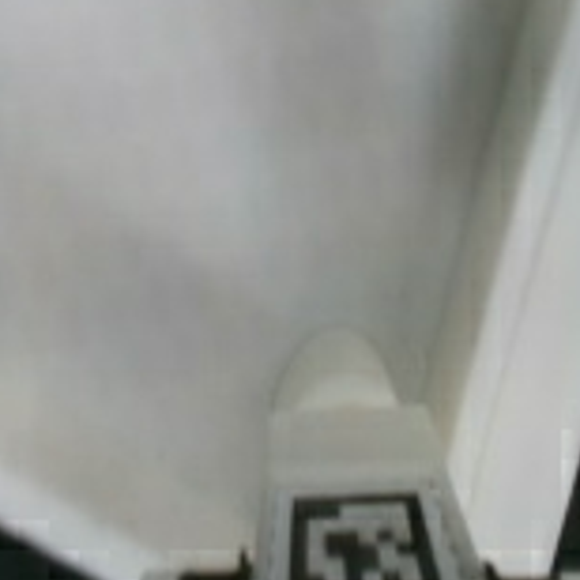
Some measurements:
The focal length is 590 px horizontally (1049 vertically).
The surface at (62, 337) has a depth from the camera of 14.9 cm.
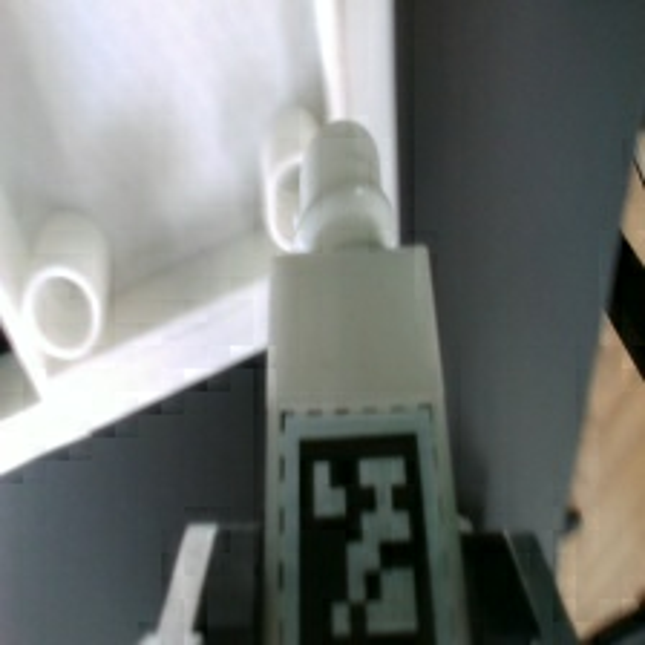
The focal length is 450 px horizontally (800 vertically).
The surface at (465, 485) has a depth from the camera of 39.3 cm.
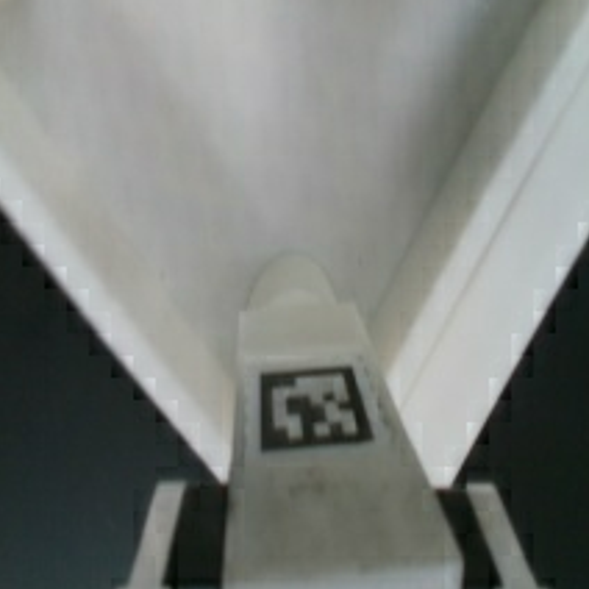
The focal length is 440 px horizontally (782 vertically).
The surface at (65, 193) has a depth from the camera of 13.0 cm.
